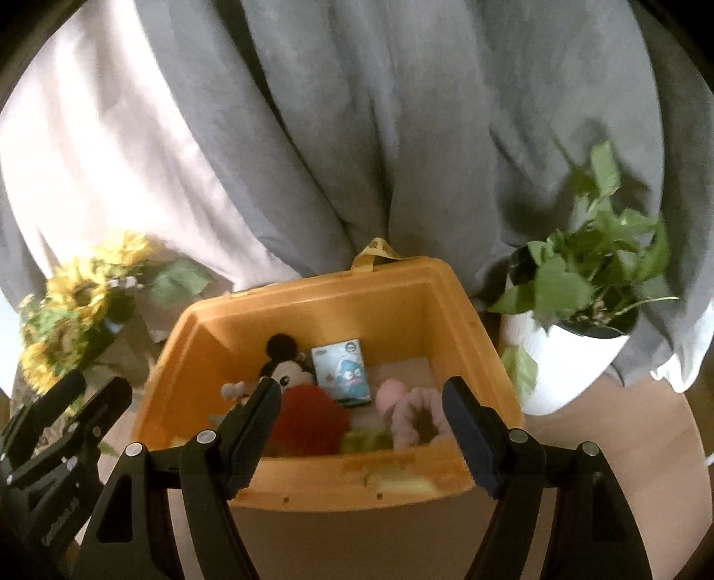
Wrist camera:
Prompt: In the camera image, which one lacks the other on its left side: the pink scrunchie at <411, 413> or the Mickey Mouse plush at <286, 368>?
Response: The Mickey Mouse plush

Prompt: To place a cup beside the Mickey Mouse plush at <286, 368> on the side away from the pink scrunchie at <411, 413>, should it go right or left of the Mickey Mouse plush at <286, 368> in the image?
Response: Left

